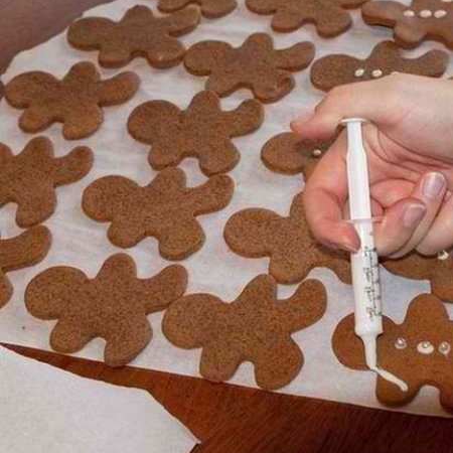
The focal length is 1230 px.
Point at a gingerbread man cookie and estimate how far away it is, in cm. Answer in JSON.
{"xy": [430, 352], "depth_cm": 61.0}
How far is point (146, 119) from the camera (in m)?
0.74
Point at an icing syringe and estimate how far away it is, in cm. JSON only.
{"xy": [365, 253], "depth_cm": 59.2}
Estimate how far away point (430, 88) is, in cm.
61.3
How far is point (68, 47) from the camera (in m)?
0.81
